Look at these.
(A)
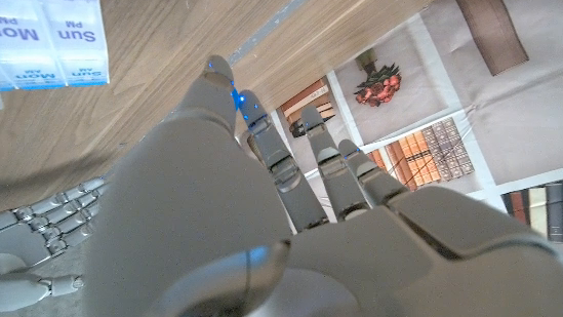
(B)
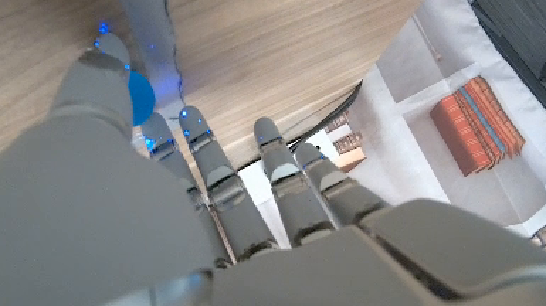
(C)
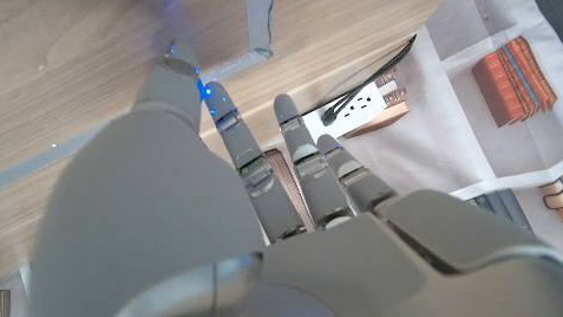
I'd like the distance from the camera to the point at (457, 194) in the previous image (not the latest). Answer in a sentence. I'd say 48.7 cm.
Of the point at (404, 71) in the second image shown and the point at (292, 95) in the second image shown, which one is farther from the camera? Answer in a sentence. The point at (404, 71) in the second image shown is further.
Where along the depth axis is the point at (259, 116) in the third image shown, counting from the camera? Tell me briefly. Depth: 32.8 cm.
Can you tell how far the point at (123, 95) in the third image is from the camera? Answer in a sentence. The camera is 16.9 cm from the point at (123, 95) in the third image.
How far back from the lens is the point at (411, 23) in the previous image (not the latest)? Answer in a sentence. That's 48.4 cm.
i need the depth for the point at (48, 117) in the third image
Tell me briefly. Approximately 15.2 cm.
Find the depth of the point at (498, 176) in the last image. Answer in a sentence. The camera is 45.3 cm from the point at (498, 176) in the last image.
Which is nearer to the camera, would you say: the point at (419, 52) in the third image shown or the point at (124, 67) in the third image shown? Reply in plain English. The point at (124, 67) in the third image shown, by the look of it.
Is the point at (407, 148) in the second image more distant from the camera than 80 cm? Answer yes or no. No.
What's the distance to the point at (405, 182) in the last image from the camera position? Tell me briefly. About 46.5 cm.
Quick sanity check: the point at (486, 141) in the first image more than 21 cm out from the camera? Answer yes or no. Yes.
